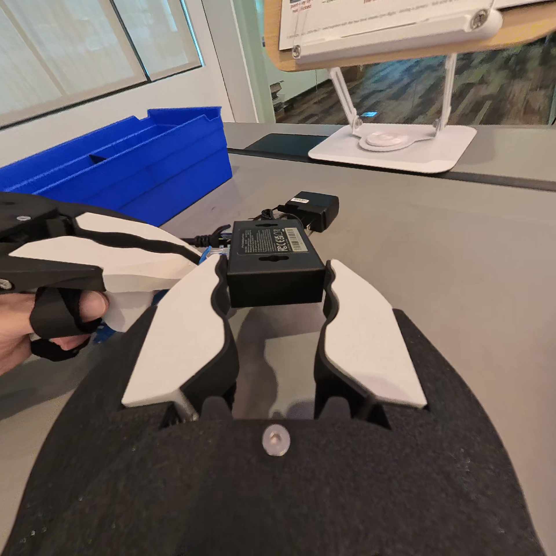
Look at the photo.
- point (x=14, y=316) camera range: 12.3 cm
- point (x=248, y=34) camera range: 269.3 cm
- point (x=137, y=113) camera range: 237.5 cm
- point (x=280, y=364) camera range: 17.3 cm
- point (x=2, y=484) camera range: 15.2 cm
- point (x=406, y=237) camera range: 23.9 cm
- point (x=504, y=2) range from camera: 19.3 cm
